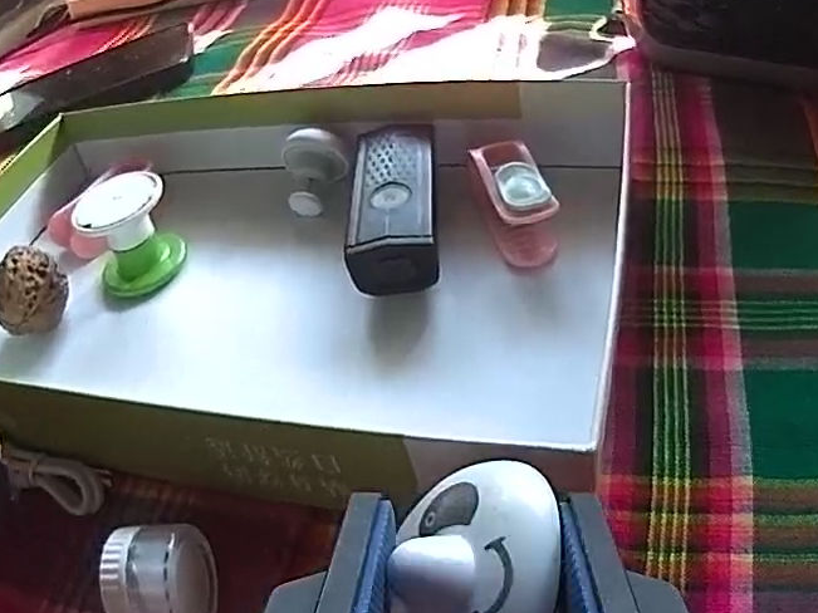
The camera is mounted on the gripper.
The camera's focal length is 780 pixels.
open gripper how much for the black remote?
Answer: approximately 2.6 centimeters
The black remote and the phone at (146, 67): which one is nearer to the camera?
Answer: the black remote
